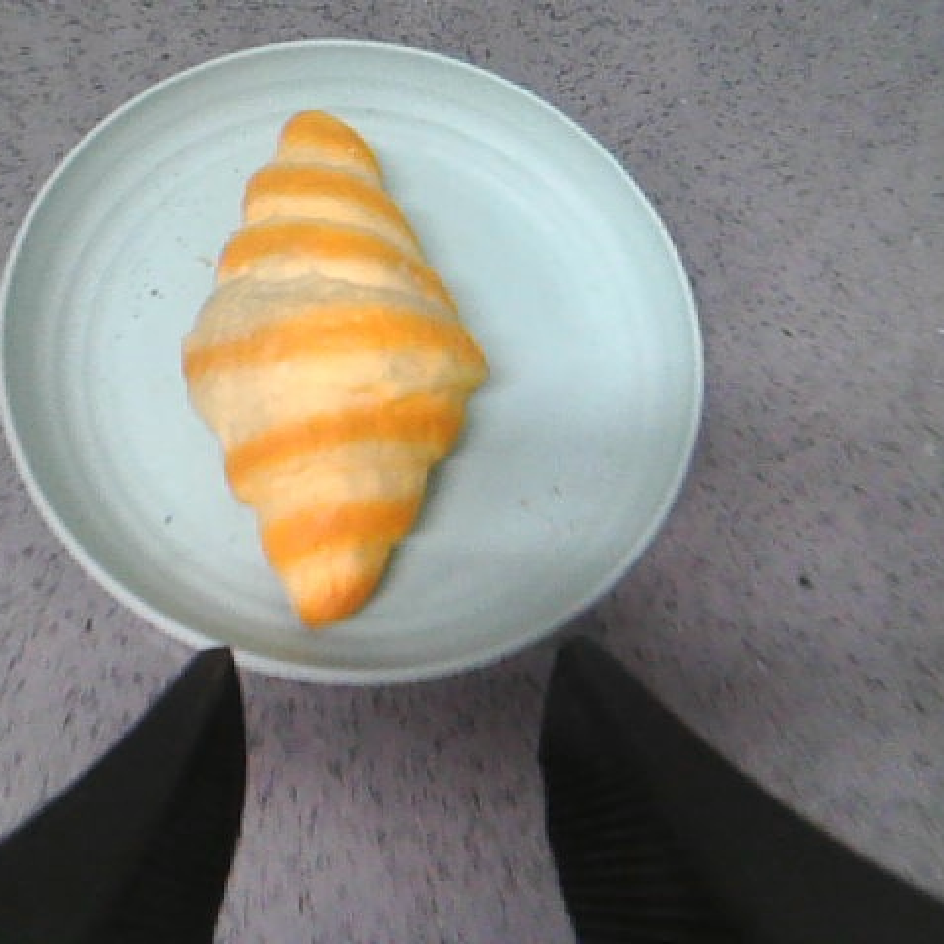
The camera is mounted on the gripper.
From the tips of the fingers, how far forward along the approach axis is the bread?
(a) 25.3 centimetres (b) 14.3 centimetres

b

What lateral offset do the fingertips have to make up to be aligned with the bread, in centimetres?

left 1.8 centimetres

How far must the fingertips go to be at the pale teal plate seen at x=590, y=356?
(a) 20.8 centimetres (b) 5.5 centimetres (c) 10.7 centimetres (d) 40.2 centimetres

a

